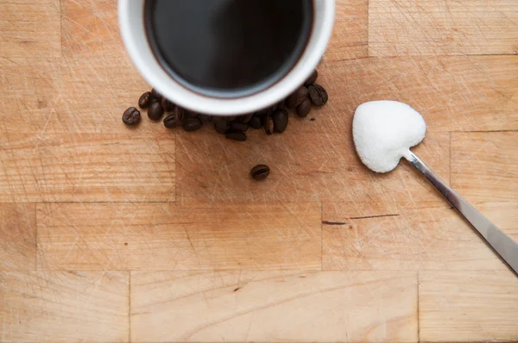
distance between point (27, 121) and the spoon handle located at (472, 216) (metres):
0.239
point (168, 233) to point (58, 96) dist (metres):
0.092
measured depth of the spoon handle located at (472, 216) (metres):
0.417
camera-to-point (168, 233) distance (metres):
0.420
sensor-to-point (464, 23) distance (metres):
0.417
